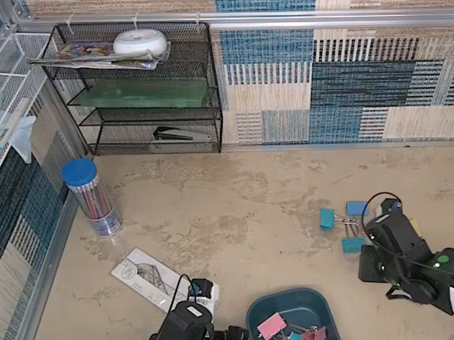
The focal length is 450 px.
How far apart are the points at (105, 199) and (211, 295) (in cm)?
38.4
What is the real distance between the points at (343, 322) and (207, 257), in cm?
33.5
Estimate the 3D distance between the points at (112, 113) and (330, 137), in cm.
59.1
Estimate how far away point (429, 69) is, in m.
1.094
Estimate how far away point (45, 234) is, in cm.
107.9
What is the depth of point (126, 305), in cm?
95.2
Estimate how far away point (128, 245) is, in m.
1.052
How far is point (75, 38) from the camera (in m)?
0.960
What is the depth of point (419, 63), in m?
1.081
